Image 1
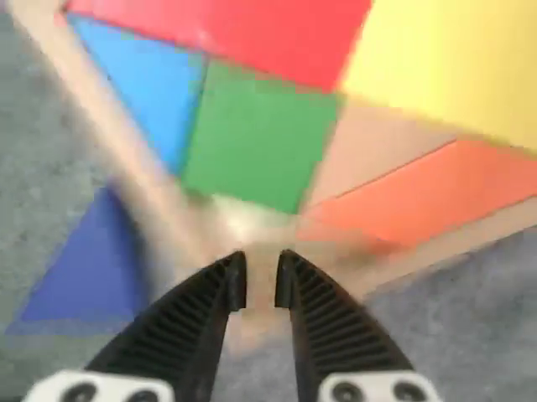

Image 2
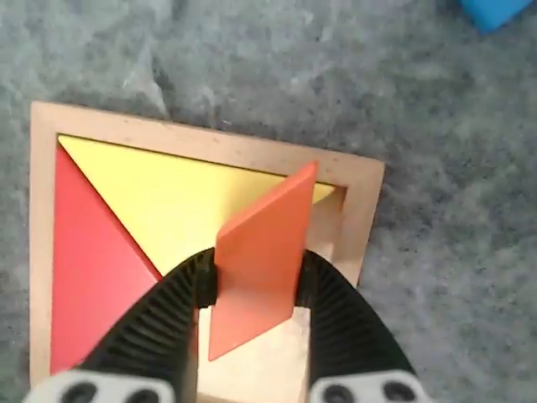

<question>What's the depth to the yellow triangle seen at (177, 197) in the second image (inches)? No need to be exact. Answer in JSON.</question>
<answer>{"estimate_in": 5}</answer>
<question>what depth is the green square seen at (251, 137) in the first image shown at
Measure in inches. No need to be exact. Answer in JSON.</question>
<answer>{"estimate_in": 4}</answer>
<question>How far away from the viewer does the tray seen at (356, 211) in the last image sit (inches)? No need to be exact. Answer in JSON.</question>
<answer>{"estimate_in": 5}</answer>
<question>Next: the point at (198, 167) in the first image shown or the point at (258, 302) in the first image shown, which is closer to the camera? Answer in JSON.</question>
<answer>{"estimate": "point at (198, 167) in the first image shown"}</answer>
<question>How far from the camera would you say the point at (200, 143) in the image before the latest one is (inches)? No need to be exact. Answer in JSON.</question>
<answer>{"estimate_in": 4}</answer>
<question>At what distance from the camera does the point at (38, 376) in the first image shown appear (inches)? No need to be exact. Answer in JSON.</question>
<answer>{"estimate_in": 6}</answer>
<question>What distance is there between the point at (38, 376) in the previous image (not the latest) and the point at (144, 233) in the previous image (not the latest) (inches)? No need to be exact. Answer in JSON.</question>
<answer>{"estimate_in": 3}</answer>
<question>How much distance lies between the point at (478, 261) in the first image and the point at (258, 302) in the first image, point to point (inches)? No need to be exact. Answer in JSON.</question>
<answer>{"estimate_in": 3}</answer>
